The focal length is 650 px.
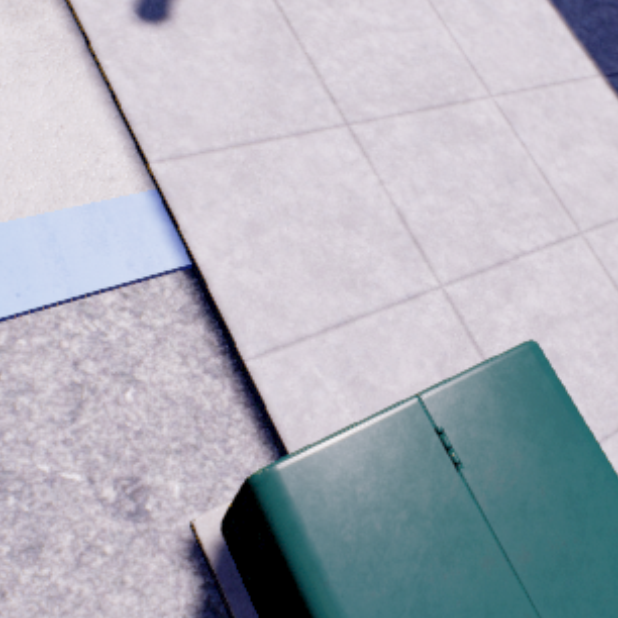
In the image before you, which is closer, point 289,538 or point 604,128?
point 289,538

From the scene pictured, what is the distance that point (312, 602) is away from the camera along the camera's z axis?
2033mm

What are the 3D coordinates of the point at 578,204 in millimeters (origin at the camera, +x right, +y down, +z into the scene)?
(1954, -756, 4373)

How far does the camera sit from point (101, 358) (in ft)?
11.2

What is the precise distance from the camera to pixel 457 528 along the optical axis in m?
2.18

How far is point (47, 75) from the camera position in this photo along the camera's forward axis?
4.01 metres

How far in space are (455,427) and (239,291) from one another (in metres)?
1.59

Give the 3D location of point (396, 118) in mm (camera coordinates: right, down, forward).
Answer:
(621, -1299, 4339)

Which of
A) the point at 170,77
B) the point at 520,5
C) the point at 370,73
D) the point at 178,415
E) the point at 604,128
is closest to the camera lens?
the point at 178,415

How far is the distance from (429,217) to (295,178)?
85 centimetres

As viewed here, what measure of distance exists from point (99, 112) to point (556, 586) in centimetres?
343

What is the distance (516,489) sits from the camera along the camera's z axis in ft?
7.43

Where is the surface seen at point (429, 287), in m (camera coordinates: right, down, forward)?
(0.74, -0.13, 3.80)

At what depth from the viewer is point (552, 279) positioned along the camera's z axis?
158 inches

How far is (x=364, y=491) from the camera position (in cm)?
218

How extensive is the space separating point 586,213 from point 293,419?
262cm

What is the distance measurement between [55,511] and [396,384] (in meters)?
1.66

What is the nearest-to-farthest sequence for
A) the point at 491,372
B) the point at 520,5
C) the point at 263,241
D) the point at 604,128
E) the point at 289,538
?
the point at 289,538
the point at 491,372
the point at 263,241
the point at 604,128
the point at 520,5

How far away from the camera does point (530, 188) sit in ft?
14.2

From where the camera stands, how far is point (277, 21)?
4.48 meters

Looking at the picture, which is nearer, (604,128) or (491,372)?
(491,372)

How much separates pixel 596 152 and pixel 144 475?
3.84 metres

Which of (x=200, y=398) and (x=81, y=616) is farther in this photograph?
(x=200, y=398)
